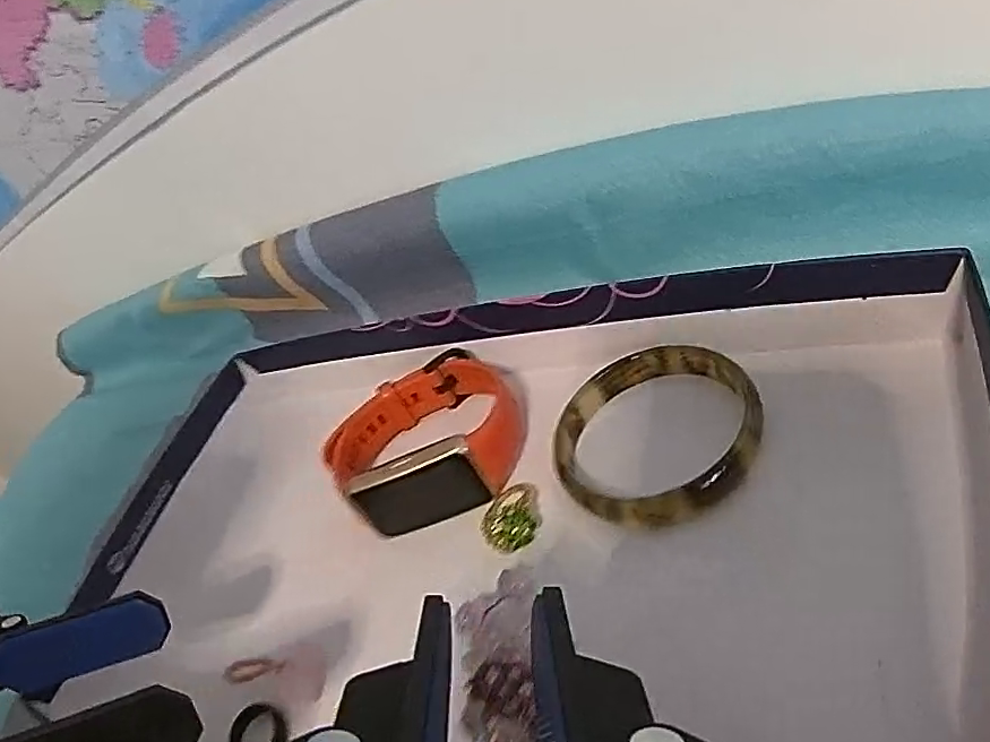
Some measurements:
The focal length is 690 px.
In photo terms, if a rope tied to the jewelry tray @ [838, 621] is pulled leftwards, does the jewelry tray @ [838, 621] move toward the centre or away from the centre? Toward the centre
Suppose the image is cut in two down the middle and only the right piece is saved. Is the part of the jewelry tray @ [838, 621] in the saved piece? Yes
